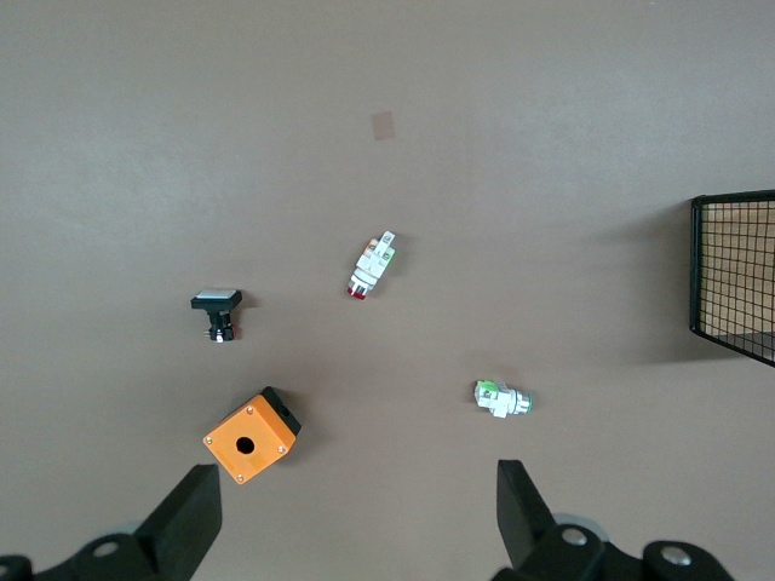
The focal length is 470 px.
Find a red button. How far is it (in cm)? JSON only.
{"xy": [373, 264], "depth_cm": 52.2}
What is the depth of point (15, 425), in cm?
62.0
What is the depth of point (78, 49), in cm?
53.3
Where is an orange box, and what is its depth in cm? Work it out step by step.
Position in the image: (251, 433)
Endpoints: (235, 412), (274, 462)
Apparent size = √((274 − 235)² + (462 − 412)²) = 63 px
Actual size ≈ 7.4 cm
Distance = focal length × actual size / apparent size = 470 × 7.4 / 63 = 55.2 cm
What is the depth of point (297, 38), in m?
0.518
